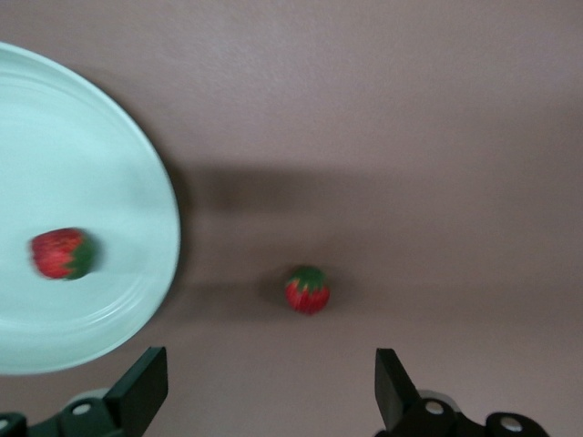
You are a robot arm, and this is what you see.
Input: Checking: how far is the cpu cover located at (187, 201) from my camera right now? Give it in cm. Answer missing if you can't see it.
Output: missing
Input: Find the plate. Give the pixel, then the depth in cm. Answer missing if you can't see it.
Output: (109, 200), 22.5 centimeters
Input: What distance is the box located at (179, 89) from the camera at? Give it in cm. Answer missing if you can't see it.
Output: missing
Input: distance from camera to pixel (523, 360)? Give it in cm.
Output: 30.8 centimeters
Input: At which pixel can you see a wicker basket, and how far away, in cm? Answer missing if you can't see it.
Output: missing
